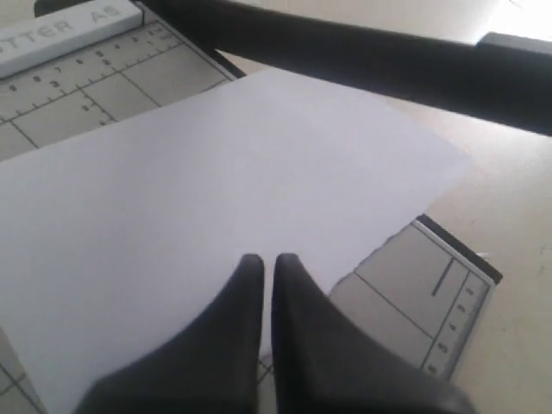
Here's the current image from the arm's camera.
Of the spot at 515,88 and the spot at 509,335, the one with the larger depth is the spot at 509,335.
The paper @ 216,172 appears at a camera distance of 18 centimetres.
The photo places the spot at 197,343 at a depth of 7 centimetres.
